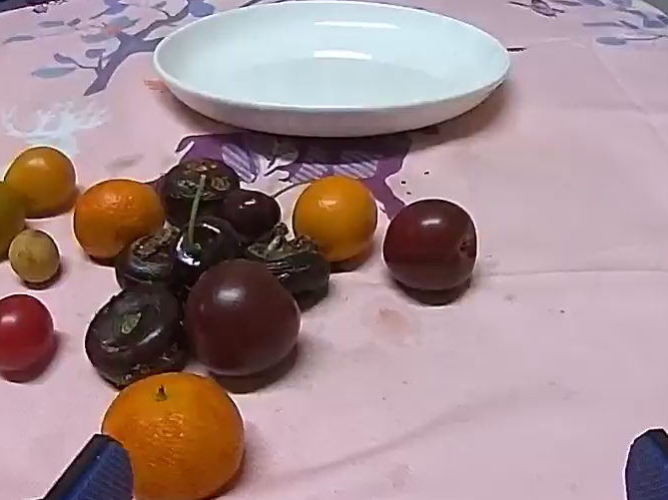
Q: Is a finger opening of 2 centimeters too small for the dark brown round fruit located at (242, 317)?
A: Yes
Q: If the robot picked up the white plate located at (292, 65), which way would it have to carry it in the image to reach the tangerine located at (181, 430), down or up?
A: down
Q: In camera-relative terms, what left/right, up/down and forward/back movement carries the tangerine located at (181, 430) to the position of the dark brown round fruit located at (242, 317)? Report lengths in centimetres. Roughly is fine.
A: right 1, up 3 and forward 4
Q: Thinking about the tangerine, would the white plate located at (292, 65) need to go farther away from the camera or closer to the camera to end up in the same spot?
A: closer
